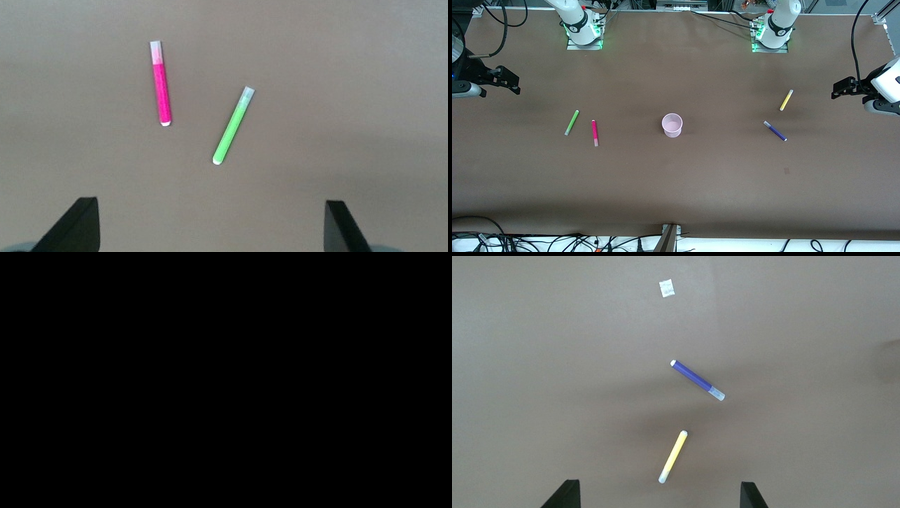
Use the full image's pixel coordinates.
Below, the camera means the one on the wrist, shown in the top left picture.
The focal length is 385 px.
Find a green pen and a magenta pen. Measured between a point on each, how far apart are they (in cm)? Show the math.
Green pen: at (233, 125), depth ≈ 60.0 cm
Magenta pen: at (161, 83), depth ≈ 59.1 cm
Offset across the image ≈ 12.9 cm
Depth offset = 60.0 − 59.1 = 0.9 cm
Total distance = √(offset across the image² + depth offset²) = √(12.9² + 0.9²) = 12.9 cm
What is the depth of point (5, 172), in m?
0.61
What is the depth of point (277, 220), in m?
0.63
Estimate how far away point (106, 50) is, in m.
0.59
